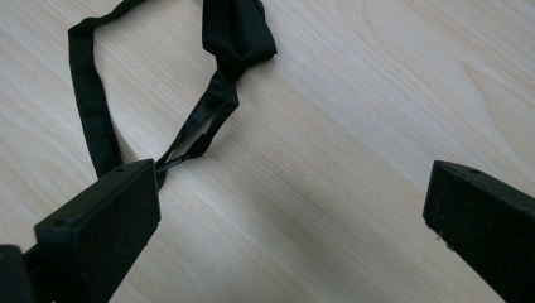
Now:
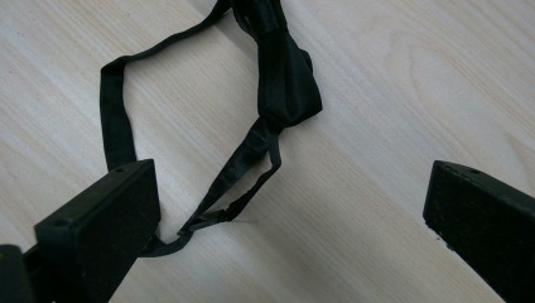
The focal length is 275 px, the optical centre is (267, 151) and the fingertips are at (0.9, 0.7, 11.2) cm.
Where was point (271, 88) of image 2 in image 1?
[212, 22]
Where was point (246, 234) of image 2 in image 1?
[215, 177]
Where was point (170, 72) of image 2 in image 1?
[136, 33]
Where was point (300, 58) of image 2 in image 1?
[248, 2]
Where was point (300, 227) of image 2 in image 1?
[265, 167]
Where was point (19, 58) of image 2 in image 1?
out of view
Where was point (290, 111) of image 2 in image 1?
[238, 49]
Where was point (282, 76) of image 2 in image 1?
[225, 11]
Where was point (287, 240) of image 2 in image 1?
[253, 180]
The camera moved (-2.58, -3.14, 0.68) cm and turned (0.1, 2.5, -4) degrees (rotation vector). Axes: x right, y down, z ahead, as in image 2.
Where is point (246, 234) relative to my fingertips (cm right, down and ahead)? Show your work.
In image 1: (215, 177)
Lens distortion: small
Without the rotation = (215, 177) rotated by (-0.1, -2.5, 4) degrees = (201, 174)
Disparity in y = 174 - 234 = -60 px
Pixels from centre = 174 - 151 = 23 px
Depth = (focal length × move down - pixels from centre × move ahead) / disparity = (275 × (-3.14) - 23 × 0.68) / (-60) = (-863.5 - 15.64) / (-60) = -879.14 / (-60) = 14.7 cm
Right of the camera = (x - centre x) × depth / focal length = (246 - 267) × 14.7 / 275 = -1.1 cm
Down from the camera = (y - centre y) × depth / focal length = (234 - 151) × 14.7 / 275 = 4.4 cm
From the fingertips = (right, down, depth) - fingertips = (-1.1, 4.4, 14.7) - (0.9, 0.7, 11.2) = (-2.0, 3.7, 3.5) cm
Would the fingertips close on that exact spot? no
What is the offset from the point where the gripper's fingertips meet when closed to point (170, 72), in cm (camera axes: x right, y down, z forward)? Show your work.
In image 1: (136, 33)
Lens distortion: small
Without the rotation = (136, 33) rotated by (-0.1, -2.5, 4) degrees = (130, 22)
Disparity in y = 22 - 72 = -50 px
Pixels from centre = 22 - 151 = -129 px
Depth = (focal length × move down - pixels from centre × move ahead) / disparity = (275 × (-3.14) - (-129) × 0.68) / (-50) = (-863.5 - (-87.72)) / (-50) = -775.78 / (-50) = 15.5 cm
Right of the camera = (x - centre x) × depth / focal length = (170 - 267) × 15.5 / 275 = -5.5 cm
Down from the camera = (y - centre y) × depth / focal length = (72 - 151) × 15.5 / 275 = -4.5 cm
From the fingertips = (right, down, depth) - fingertips = (-5.5, -4.5, 15.5) - (0.9, 0.7, 11.2) = (-6.4, -5.2, 4.3) cm
Would the fingertips close on that exact spot? no
